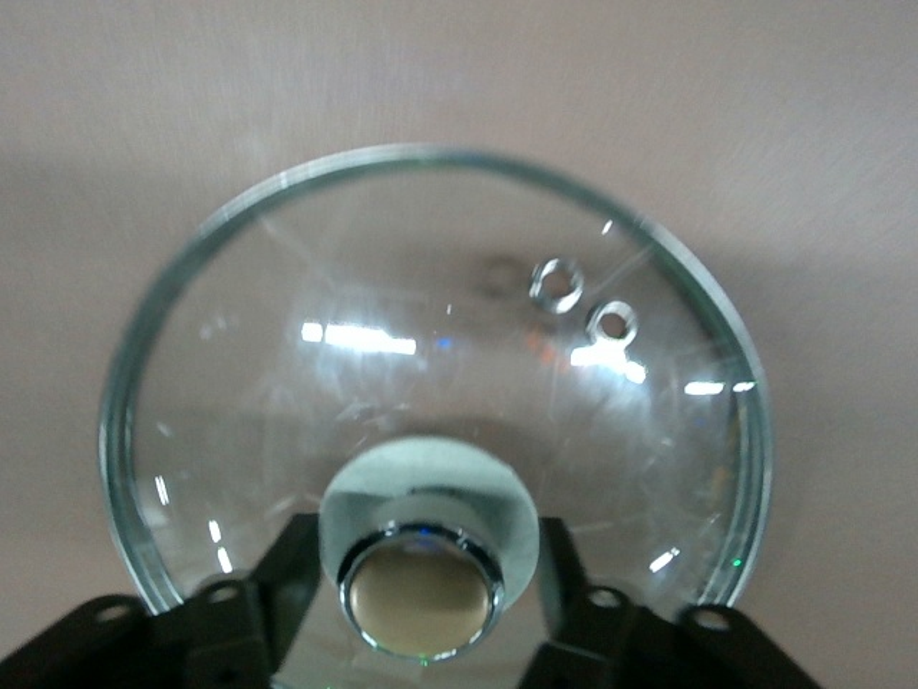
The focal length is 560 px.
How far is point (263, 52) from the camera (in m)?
0.173
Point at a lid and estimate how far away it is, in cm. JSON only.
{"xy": [431, 330], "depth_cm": 19.4}
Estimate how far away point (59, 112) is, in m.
0.178
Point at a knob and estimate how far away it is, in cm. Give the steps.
Position in the image: (420, 582)
Opposite edges: (381, 443), (478, 637)
Apparent size = sqrt((478 - 381)**2 + (637 - 443)**2) = 217 px
Real size ~ 5.9 cm
Depth = focal length * real size / apparent size = 560 * 5.9 / 217 = 15.2 cm
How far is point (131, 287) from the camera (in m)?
0.192
